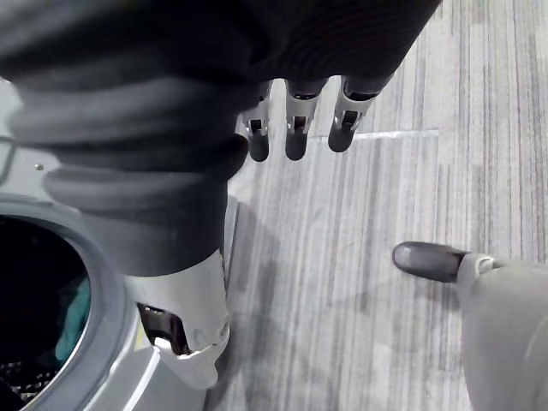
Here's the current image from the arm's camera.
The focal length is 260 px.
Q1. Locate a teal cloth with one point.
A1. (73, 322)

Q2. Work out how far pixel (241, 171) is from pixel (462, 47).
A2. Somewhere around 24 in.

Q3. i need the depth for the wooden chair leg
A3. I don't see the wooden chair leg anywhere in the frame.

